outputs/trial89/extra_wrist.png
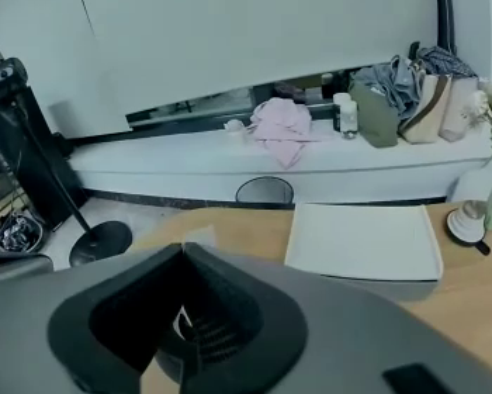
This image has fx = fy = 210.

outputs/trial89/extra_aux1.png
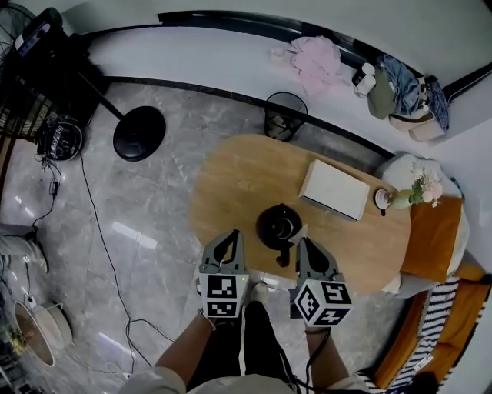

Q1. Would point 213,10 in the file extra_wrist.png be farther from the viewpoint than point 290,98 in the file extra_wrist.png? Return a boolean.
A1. False

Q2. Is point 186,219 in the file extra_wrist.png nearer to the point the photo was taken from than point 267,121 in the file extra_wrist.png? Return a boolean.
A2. True

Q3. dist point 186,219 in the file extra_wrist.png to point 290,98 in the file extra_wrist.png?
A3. ~0.873 metres.

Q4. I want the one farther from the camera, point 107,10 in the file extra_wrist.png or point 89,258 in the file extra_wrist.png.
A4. Point 89,258 in the file extra_wrist.png.

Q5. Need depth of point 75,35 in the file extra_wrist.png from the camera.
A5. ~0.739 metres.

